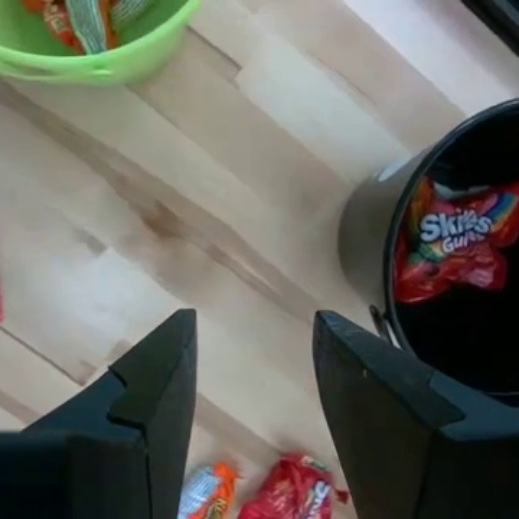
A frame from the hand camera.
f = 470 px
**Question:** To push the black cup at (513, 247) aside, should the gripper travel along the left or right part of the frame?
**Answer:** Right

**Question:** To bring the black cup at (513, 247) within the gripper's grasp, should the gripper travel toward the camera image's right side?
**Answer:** Yes

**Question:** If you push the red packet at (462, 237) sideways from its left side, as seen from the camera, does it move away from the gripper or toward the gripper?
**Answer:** Away from the gripper

